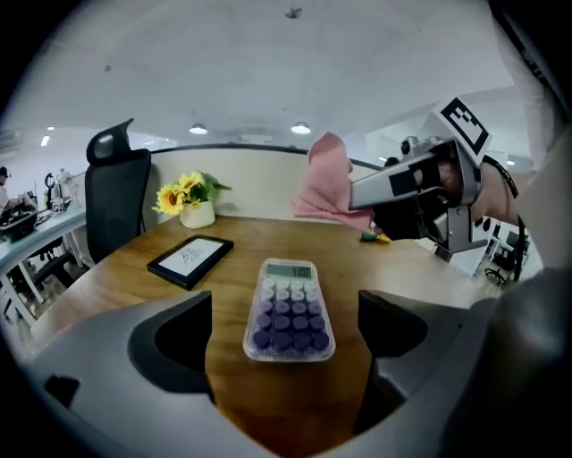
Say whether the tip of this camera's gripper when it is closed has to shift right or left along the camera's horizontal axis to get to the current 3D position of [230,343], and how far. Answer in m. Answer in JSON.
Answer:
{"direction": "left", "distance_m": 0.075}

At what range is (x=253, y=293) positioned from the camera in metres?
0.194

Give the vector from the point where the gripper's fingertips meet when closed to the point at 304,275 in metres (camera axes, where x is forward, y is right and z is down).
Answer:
(0.105, 0.017, 0.026)

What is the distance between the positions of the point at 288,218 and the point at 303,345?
0.461 meters

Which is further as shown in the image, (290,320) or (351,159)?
(351,159)

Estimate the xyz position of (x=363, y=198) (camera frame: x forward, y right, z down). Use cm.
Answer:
(11.7, 7.0, -2.8)

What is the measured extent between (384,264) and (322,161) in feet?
1.048

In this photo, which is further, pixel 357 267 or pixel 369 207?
pixel 357 267

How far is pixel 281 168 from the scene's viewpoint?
47.3cm

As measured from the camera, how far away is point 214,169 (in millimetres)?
449

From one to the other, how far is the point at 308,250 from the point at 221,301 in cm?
23.1

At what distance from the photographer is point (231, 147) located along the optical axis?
436 mm

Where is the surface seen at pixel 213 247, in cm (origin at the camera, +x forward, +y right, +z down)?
(27.7, -17.1, 4.5)

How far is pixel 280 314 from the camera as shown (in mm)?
138

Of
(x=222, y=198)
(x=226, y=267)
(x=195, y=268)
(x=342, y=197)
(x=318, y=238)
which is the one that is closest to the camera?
(x=342, y=197)

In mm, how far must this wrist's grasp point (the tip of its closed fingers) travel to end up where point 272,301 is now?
66

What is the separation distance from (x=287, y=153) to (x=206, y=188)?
304 millimetres

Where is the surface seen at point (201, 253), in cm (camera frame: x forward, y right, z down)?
(24.9, -18.3, 5.5)

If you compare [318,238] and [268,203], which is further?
[268,203]

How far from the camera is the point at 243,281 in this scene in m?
0.215

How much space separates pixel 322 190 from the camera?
0.419 feet

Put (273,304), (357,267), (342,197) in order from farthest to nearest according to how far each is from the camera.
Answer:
(357,267) > (273,304) > (342,197)

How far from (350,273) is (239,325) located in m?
0.228

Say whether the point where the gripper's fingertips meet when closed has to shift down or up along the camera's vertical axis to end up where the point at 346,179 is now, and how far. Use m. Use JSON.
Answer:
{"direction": "up", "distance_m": 0.097}

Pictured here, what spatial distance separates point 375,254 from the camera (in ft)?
1.121

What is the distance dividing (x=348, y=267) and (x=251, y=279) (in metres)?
0.205

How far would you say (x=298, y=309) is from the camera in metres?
0.145
